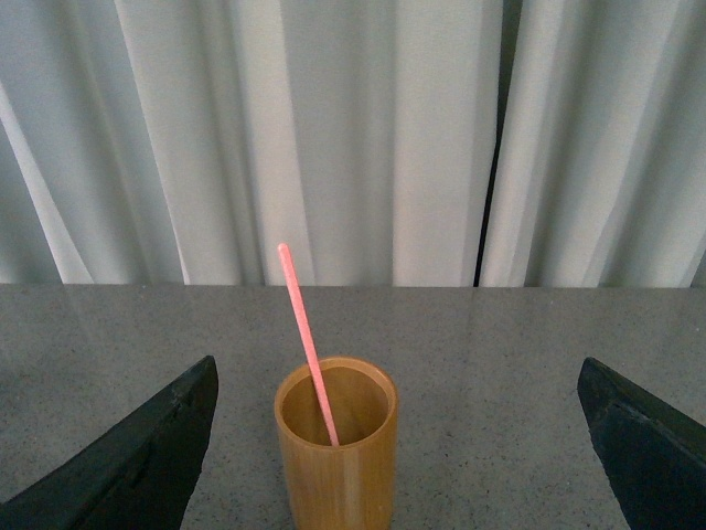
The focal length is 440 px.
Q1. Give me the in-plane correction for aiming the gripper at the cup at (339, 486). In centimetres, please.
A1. left by 1.7 and down by 18.1

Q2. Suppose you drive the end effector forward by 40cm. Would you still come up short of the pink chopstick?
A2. no

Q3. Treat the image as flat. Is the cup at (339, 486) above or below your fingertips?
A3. below

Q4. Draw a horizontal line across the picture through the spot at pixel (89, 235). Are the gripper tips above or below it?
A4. below

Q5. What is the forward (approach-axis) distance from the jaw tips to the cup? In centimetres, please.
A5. 9.2

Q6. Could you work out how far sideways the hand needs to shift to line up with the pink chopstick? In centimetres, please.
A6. left by 5.6

